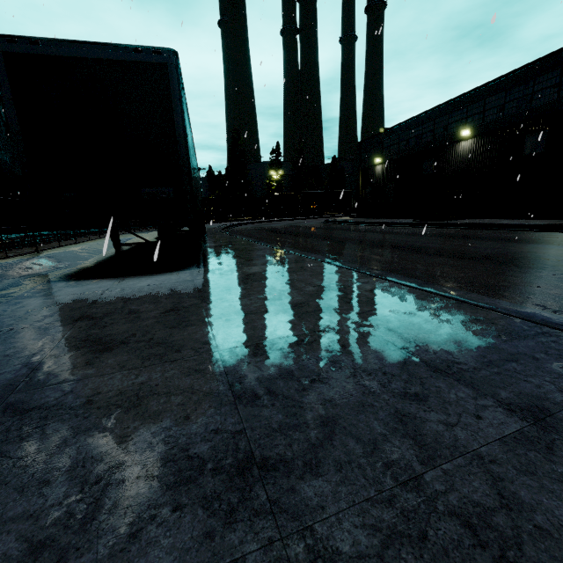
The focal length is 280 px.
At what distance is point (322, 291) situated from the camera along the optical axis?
357 centimetres

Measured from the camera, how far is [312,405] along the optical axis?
1.48m

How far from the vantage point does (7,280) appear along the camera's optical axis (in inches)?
314

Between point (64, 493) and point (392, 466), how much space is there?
1.26 meters

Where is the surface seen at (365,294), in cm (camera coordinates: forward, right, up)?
(337, 101, -15)

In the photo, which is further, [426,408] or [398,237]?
[398,237]

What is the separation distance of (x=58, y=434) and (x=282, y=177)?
72.6 m

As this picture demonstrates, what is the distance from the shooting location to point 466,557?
0.81 meters

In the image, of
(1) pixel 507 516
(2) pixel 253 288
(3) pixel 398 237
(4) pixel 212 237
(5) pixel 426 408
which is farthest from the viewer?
(4) pixel 212 237

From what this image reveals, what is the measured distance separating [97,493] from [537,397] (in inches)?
81.5

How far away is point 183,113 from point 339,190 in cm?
5833

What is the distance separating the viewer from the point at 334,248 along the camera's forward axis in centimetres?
963

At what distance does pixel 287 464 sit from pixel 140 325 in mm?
2148

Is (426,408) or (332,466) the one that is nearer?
(332,466)

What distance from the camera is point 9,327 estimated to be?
9.36 ft

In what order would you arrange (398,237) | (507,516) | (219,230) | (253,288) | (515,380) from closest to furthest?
(507,516), (515,380), (253,288), (398,237), (219,230)

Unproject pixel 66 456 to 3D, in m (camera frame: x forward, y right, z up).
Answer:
(1.23, -0.94, -0.77)

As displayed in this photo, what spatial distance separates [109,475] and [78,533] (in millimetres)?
214

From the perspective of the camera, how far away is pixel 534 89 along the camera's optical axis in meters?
14.8

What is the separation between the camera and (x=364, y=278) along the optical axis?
414 centimetres

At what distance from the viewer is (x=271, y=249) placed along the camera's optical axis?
808cm

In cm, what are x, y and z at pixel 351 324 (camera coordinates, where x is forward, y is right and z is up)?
(251, 62, -38)

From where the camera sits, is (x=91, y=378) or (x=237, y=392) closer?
(x=237, y=392)
